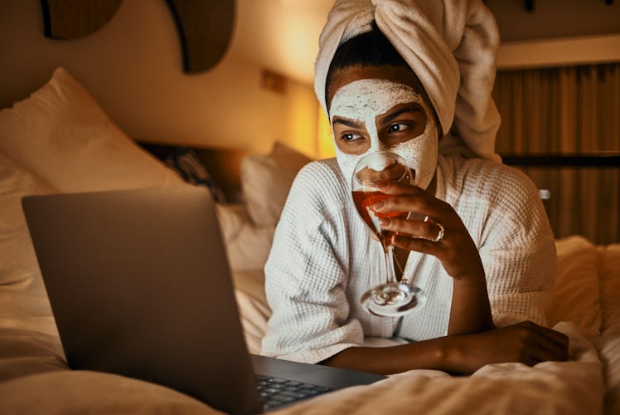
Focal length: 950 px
What would a ruler say the wine glass at (363, 202) is, lengthwise?
around 20.5 cm
